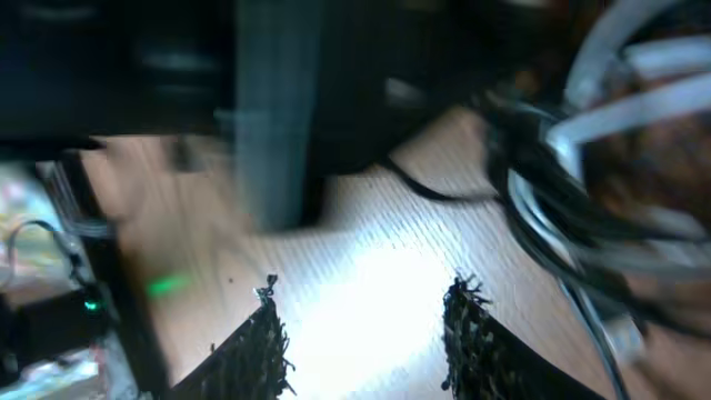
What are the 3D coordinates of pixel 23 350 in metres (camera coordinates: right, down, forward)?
(-0.301, 0.139, 0.328)

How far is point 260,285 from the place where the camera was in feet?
0.88

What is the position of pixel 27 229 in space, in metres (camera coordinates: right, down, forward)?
(-0.373, 0.036, 0.409)

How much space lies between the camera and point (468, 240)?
178 millimetres

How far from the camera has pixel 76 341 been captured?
353mm

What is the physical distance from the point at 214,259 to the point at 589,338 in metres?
0.26

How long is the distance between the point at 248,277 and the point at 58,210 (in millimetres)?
300

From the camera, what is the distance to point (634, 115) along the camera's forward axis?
0.444 ft

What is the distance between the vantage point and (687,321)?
0.13m

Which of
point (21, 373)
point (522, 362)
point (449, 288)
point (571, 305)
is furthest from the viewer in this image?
point (21, 373)

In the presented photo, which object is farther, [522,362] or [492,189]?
[492,189]

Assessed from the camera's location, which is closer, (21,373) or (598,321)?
(598,321)

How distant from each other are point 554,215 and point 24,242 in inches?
20.49

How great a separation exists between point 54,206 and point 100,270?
0.11 meters

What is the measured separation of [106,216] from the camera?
40.5 cm

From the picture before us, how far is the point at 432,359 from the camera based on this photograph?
0.635 ft

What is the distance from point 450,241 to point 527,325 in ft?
0.17

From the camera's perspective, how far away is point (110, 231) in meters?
0.40

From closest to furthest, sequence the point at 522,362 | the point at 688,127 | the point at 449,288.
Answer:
the point at 522,362 → the point at 688,127 → the point at 449,288

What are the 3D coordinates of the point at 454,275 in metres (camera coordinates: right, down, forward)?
(0.052, 0.039, 0.183)

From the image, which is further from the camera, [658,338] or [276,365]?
[658,338]

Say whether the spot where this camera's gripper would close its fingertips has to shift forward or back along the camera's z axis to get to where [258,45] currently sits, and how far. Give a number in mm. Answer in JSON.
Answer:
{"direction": "back", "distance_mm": 36}

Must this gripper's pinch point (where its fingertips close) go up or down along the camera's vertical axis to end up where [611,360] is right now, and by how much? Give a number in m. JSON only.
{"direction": "down", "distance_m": 0.033}

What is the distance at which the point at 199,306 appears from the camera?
31.4 cm

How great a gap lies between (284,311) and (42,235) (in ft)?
1.13

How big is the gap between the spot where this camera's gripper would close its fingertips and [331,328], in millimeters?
145

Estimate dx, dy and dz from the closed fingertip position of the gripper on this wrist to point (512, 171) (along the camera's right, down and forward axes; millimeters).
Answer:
(66, -46, 52)
